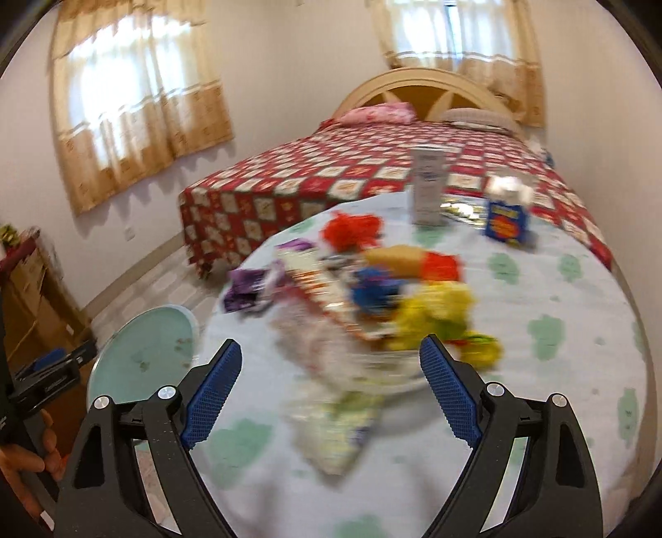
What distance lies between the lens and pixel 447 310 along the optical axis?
159 mm

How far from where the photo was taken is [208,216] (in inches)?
40.68

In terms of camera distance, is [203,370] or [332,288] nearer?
[203,370]

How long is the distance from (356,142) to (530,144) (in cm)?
153.1

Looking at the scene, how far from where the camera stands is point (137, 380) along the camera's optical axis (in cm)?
31.4

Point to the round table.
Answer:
(579, 289)

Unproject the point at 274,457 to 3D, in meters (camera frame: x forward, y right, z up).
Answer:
(0.145, -0.038, -0.132)

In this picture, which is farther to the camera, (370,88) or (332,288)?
(370,88)

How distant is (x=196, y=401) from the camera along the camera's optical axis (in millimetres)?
65

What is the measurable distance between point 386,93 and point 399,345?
101.04 inches

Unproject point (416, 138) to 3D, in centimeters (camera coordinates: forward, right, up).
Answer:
(116.2, 47.0, 70.7)

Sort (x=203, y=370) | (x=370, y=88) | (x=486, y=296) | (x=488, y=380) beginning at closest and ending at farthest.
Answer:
(x=203, y=370)
(x=488, y=380)
(x=486, y=296)
(x=370, y=88)

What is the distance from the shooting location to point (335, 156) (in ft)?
3.131

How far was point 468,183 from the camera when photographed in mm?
515

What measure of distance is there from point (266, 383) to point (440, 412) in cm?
14.9

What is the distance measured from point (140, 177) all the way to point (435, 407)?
2060 millimetres

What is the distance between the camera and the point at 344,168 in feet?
2.375

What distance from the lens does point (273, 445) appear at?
15.3 cm

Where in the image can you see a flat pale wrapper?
[339,431]

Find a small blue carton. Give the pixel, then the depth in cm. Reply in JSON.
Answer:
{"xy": [507, 215], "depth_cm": 30.3}

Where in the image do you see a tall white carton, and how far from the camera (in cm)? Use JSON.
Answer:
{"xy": [428, 186], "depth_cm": 36.1}
